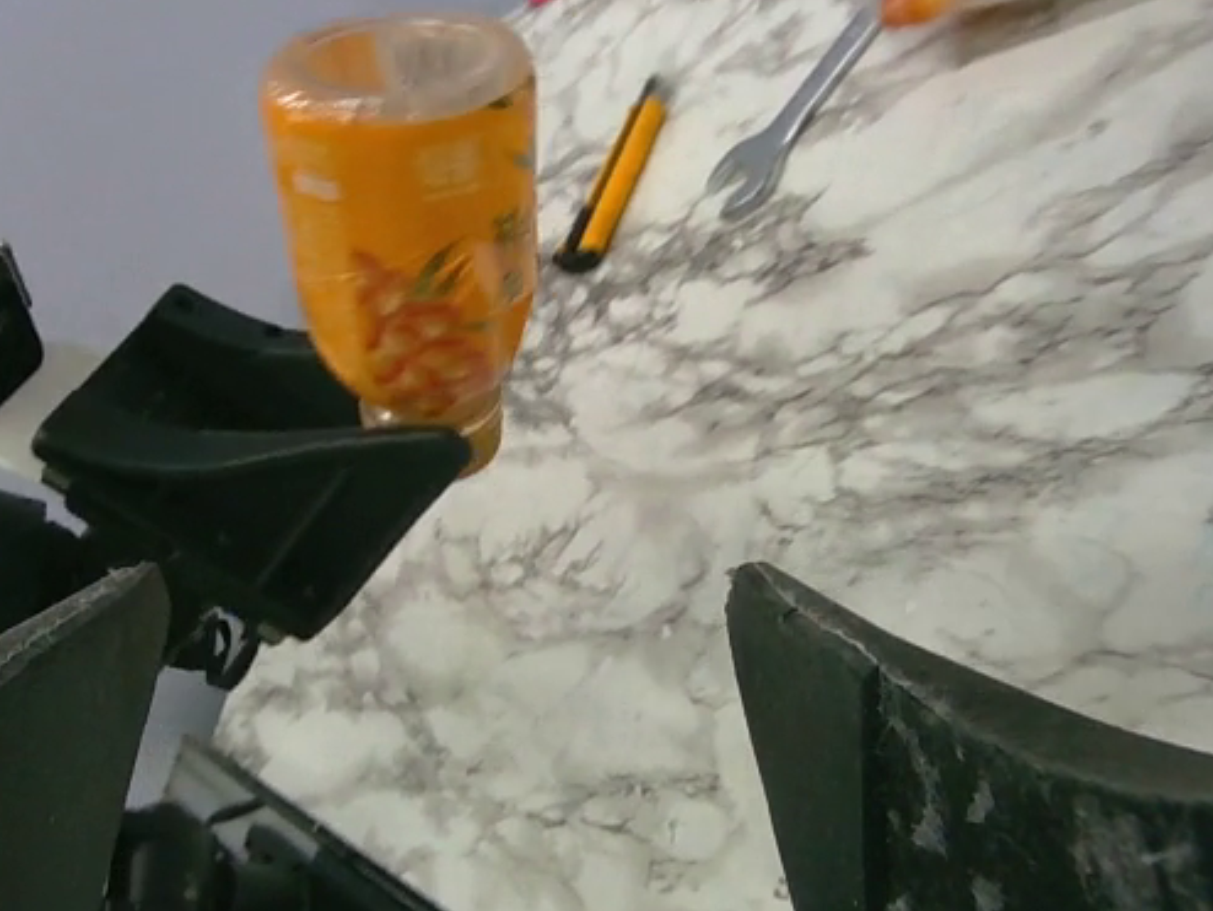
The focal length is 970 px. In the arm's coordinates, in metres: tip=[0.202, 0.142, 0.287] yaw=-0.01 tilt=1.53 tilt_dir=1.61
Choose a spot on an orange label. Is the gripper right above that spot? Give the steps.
Orange label: pixel (411, 214)
Going straight down, the gripper lands at: (1156, 860)
Offset right in the picture ≈ -0.007 m
Offset up in the picture ≈ 0.090 m
Picture right, in the arm's axes = (cos(yaw), sin(yaw)) = (cos(-0.01), sin(-0.01)) = (1.000, -0.010)
Picture up, in the arm's axes = (-sin(yaw), cos(yaw)) = (0.010, 1.000)
Move = offset right × picture right + offset up × picture up = -0.007 × (1.000, -0.010) + 0.090 × (0.010, 1.000) = (-0.006, 0.090) m
New position = tip + move = (0.202, 0.142) + (-0.006, 0.090) = (0.196, 0.232) m
Length of the move = √((-0.006)² + 0.090²) = 0.090 m
Lined up (within 0.02 m)? 0.090 ≥ 0.02, so no
